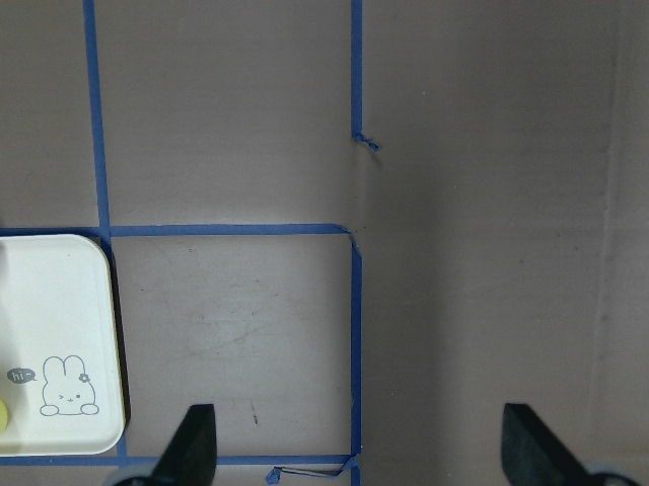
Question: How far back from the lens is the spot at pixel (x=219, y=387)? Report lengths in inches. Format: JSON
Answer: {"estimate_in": 18.6}

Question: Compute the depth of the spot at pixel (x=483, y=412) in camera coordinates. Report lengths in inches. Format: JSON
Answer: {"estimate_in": 18.8}

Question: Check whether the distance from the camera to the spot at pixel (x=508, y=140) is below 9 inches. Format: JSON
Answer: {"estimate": false}

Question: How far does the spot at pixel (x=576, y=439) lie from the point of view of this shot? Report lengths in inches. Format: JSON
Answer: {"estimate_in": 19.0}

